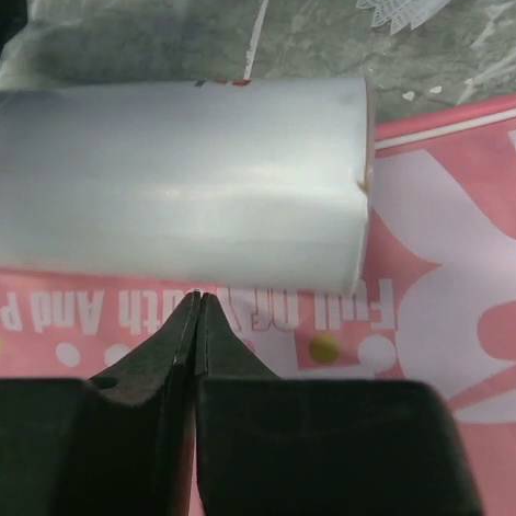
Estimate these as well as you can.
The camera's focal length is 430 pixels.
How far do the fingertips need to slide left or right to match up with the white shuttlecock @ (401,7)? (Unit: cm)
Right by 8.2 cm.
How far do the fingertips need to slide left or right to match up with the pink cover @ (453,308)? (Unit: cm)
Right by 8.9 cm.
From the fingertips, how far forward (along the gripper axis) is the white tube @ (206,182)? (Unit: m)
About 0.014 m.
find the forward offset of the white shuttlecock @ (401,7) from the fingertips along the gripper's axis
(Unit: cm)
About 11.3 cm.
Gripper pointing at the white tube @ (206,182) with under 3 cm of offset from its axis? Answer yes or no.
No.
